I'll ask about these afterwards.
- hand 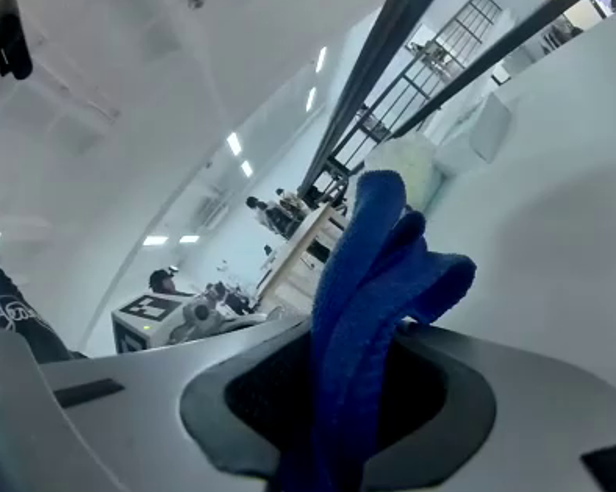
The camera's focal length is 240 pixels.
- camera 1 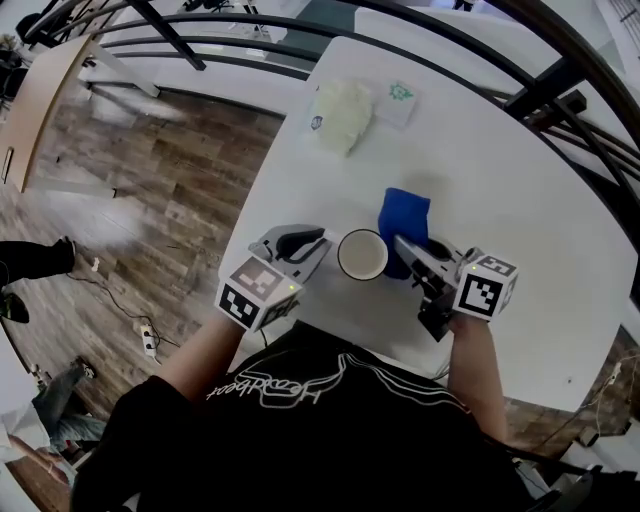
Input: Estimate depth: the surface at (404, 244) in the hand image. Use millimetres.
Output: Looks like 94 mm.
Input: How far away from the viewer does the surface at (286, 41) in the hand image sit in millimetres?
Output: Somewhere near 2731 mm.
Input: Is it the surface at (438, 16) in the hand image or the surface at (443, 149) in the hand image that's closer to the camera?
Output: It looks like the surface at (443, 149) in the hand image is nearer.
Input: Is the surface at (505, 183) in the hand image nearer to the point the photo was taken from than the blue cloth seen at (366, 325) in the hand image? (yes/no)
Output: No
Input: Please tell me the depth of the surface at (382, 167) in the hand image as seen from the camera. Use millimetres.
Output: Approximately 264 mm.
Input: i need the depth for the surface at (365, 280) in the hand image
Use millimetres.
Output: 91 mm from the camera.
